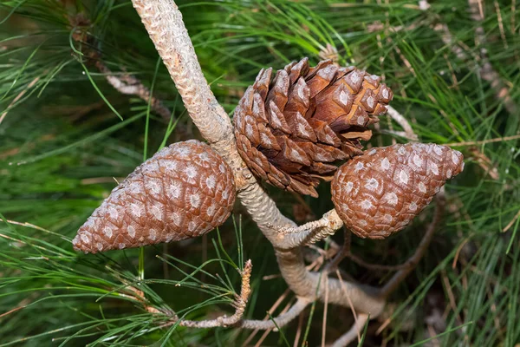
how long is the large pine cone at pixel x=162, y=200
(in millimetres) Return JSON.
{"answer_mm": 83}
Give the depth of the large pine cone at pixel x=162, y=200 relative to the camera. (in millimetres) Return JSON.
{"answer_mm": 406}
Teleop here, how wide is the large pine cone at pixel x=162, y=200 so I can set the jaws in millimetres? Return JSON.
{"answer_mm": 41}
